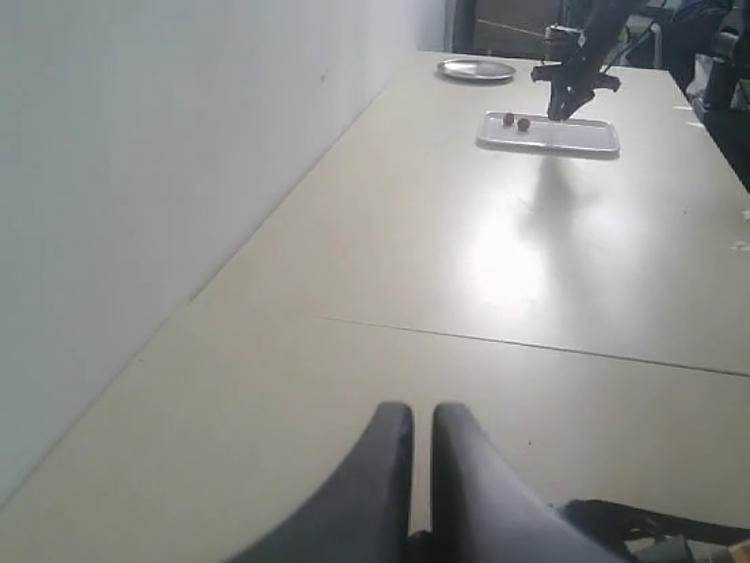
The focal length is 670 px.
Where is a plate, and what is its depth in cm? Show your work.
Pixel: (459, 68)
Endpoints: (438, 69), (514, 69)
Apparent span = 514 - 438 = 76 px
True span: about 17.9 cm
Depth = focal length * true span / apparent span = 670 * 17.9 / 76 = 157.8 cm
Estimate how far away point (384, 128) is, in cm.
119.0
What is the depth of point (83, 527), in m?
0.46
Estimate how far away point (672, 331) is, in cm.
68.2
